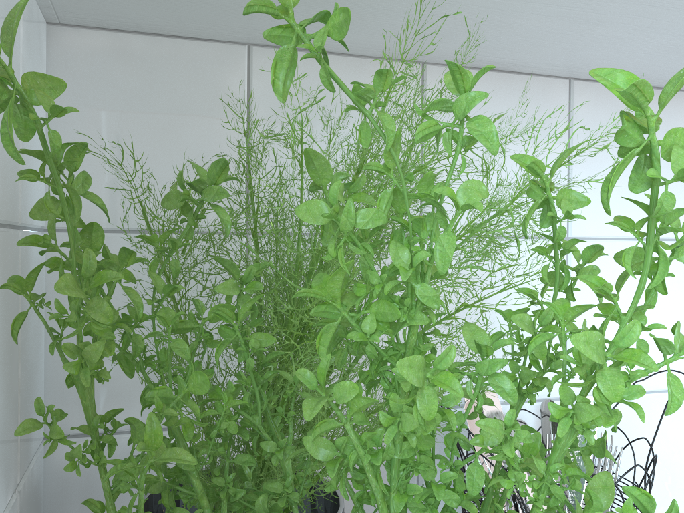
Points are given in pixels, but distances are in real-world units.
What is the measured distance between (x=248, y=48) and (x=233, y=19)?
0.21ft

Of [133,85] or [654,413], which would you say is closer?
[133,85]

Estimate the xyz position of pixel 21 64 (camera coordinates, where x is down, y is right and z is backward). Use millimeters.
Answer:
(-133, -217, -425)

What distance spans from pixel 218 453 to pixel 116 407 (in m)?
0.38

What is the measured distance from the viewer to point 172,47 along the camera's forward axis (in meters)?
0.56

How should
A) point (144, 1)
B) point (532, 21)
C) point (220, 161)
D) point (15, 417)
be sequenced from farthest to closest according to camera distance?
1. point (532, 21)
2. point (144, 1)
3. point (15, 417)
4. point (220, 161)

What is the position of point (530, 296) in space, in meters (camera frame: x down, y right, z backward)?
(0.02, 0.07, -0.21)

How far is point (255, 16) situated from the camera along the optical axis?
510 millimetres

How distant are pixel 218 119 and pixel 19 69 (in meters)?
0.19

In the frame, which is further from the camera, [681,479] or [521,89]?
[681,479]

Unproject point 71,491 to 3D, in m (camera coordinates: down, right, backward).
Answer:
(0.22, -0.23, -0.54)

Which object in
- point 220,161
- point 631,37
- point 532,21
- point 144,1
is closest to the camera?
point 220,161

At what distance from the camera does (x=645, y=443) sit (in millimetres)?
721

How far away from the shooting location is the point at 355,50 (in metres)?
0.60

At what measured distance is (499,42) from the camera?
568 mm

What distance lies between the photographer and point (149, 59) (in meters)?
0.55

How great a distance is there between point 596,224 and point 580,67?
181mm

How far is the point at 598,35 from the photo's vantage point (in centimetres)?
55

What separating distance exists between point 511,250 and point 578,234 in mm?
90

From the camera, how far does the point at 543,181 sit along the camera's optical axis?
0.19 meters

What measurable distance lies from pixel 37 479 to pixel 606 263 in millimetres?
634

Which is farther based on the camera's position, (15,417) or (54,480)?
(54,480)

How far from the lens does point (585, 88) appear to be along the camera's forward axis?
27.2 inches
